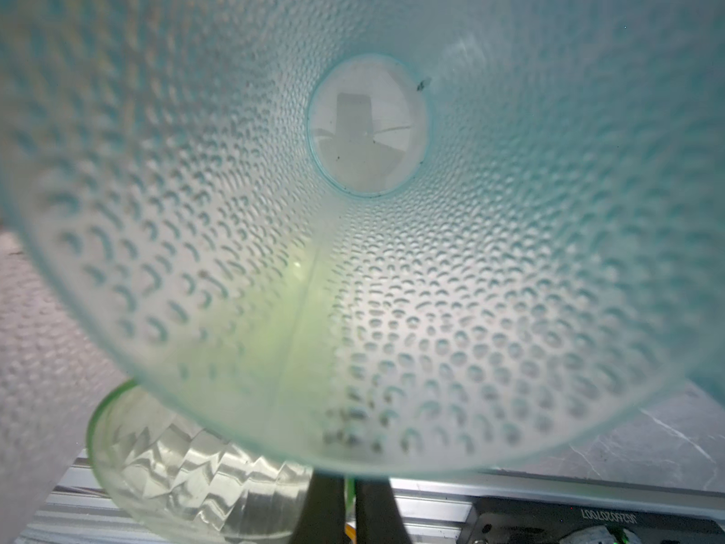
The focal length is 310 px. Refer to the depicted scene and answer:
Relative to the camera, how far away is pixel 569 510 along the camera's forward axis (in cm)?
24.0

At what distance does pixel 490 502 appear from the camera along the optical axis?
0.790 feet

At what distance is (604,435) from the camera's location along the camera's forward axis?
21.0 cm

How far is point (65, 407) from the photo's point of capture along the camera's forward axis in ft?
0.299

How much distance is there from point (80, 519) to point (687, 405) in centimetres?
42.8

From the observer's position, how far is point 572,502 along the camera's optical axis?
0.240 meters

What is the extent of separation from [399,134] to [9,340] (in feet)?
0.464

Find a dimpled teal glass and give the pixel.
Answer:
[355,263]

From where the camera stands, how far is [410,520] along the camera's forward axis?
242mm

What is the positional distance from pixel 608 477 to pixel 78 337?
0.319m

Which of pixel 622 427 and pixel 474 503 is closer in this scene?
pixel 622 427

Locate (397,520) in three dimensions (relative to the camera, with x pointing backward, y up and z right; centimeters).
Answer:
(-6.2, -4.6, 0.7)

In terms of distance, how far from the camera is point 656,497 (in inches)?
9.48

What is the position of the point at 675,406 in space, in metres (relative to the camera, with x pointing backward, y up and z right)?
(-0.201, -0.080, 0.198)

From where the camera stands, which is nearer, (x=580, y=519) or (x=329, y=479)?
(x=329, y=479)

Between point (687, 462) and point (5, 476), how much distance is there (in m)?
0.354

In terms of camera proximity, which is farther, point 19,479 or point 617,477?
point 617,477

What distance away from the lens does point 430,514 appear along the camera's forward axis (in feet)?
0.784
